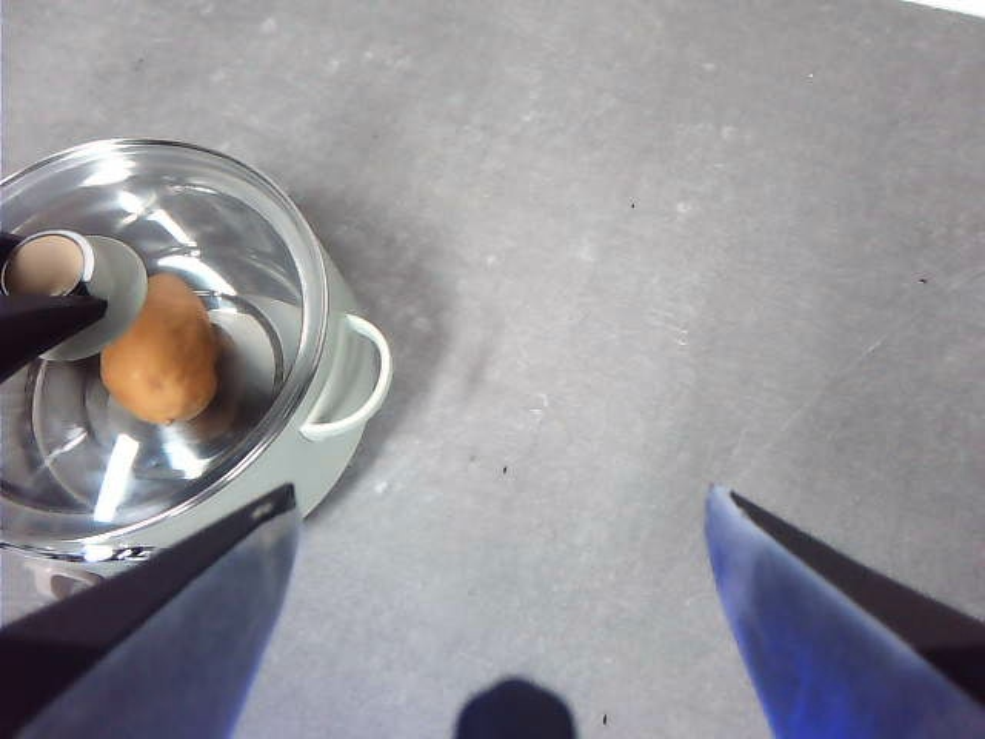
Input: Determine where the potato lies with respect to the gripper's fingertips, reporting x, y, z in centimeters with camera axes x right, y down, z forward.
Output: (-19.9, -3.2, 27.0)
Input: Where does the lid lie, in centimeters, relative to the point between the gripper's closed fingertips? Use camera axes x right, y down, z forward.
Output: (-17.2, -11.1, 30.4)
